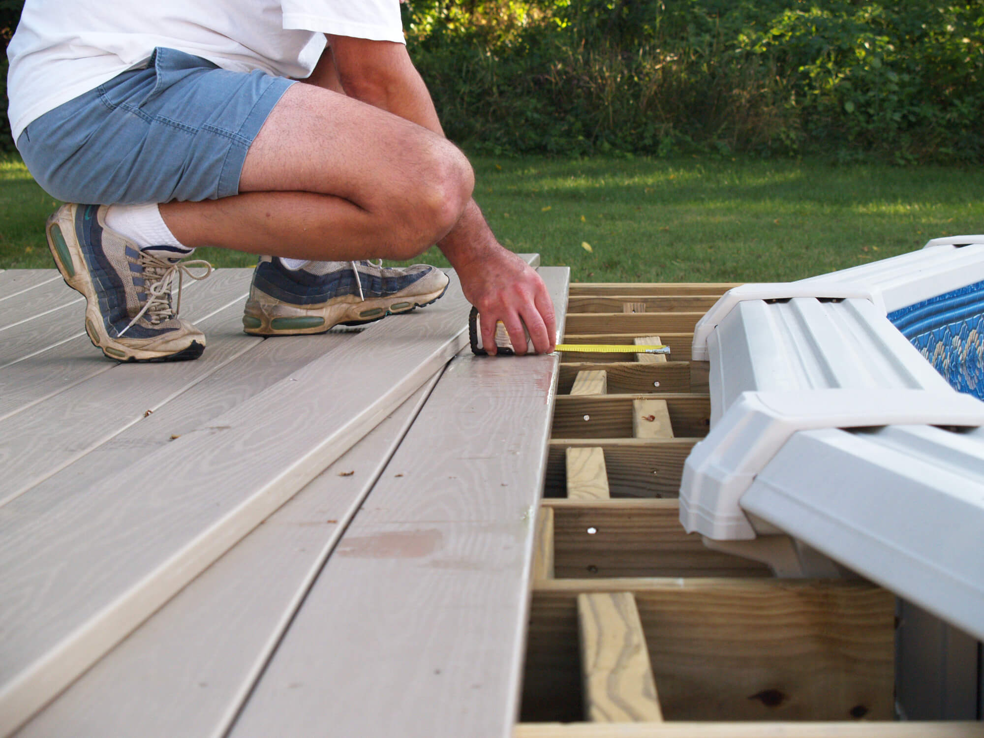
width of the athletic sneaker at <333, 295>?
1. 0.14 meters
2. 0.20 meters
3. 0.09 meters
3.
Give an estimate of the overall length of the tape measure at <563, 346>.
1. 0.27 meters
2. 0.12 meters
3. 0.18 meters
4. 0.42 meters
1.
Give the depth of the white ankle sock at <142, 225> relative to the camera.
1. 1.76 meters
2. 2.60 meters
1.
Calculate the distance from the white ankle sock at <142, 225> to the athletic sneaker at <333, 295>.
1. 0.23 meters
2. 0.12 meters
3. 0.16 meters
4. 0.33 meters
4.
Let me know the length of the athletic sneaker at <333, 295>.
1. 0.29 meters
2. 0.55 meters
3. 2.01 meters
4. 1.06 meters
1.
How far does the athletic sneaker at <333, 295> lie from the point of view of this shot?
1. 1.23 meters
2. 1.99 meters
2.
